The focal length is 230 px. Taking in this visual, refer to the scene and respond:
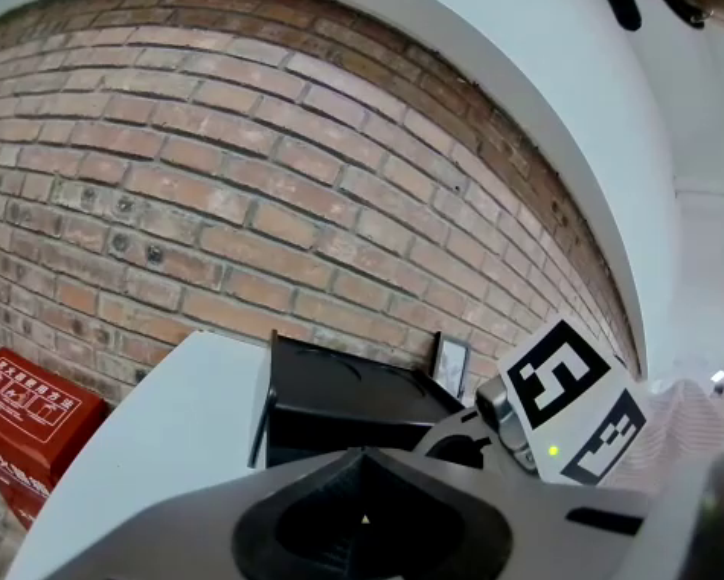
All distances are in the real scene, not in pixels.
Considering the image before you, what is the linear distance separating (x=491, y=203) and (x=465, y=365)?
38.6 centimetres

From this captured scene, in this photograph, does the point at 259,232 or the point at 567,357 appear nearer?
the point at 567,357

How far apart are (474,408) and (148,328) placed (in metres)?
0.50

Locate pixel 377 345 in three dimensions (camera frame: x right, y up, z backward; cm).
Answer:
(3.1, -11.3, -45.6)

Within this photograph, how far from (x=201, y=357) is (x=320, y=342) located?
208 millimetres

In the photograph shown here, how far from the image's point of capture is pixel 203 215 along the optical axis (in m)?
0.33

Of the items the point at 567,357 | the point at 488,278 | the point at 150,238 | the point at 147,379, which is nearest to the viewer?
the point at 567,357

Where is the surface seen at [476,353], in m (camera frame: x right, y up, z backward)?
(0.301, -0.158, -0.549)

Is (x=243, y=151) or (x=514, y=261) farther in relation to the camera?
(x=514, y=261)

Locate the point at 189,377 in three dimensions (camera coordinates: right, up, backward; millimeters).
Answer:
(-208, -99, -222)

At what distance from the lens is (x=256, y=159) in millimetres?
343

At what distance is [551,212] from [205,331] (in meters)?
0.91

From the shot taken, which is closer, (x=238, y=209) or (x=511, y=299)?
(x=238, y=209)

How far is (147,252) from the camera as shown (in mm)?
303

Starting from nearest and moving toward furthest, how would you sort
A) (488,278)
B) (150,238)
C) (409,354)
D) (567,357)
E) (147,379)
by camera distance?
(567,357) → (147,379) → (150,238) → (409,354) → (488,278)

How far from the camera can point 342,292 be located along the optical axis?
1.373 feet

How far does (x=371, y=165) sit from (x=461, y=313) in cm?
36.6

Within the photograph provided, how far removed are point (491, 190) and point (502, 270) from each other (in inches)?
7.72

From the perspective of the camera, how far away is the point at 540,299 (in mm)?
606

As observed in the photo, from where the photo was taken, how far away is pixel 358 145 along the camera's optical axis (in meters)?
0.39

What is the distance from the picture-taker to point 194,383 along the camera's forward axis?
21.6cm

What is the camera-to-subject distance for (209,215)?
332 mm

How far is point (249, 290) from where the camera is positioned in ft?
1.21
